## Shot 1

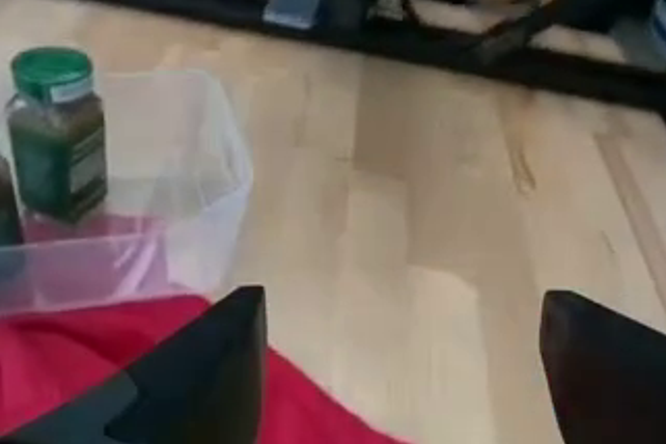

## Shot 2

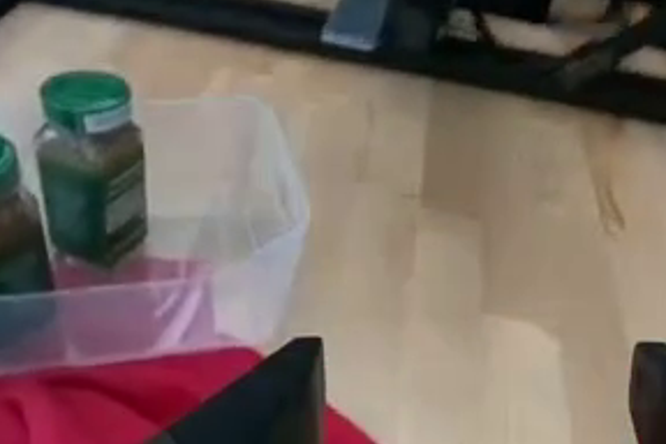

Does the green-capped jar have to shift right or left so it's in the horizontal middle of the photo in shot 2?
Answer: Right
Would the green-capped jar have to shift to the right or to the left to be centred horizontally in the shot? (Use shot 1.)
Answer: Right
